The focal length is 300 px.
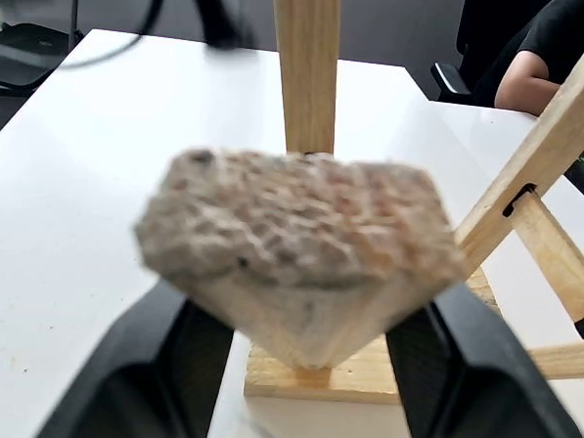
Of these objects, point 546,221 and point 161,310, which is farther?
point 546,221

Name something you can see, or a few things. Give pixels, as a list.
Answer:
- slanted leg (560, 128)

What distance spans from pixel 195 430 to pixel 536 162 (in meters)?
0.179

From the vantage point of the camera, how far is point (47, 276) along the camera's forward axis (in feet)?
0.842

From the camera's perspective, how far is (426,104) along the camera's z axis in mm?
546

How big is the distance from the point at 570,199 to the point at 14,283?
640 mm

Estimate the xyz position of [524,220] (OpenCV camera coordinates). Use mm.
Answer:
(115, 1, 144)

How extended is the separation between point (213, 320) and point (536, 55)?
91.8cm

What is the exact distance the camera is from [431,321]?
6.2cm

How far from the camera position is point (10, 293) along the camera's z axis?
0.244 meters

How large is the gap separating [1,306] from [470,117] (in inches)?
26.37

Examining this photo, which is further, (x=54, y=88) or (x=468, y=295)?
(x=54, y=88)

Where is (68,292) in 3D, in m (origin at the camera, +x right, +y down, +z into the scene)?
(-0.185, 0.061, 0.249)

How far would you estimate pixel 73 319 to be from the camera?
0.235 m

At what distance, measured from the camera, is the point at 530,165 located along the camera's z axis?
5.70 inches

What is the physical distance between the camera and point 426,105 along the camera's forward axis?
1.789ft

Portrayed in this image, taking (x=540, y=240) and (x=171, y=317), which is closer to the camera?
(x=171, y=317)

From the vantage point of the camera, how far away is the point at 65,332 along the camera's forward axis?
0.228 meters
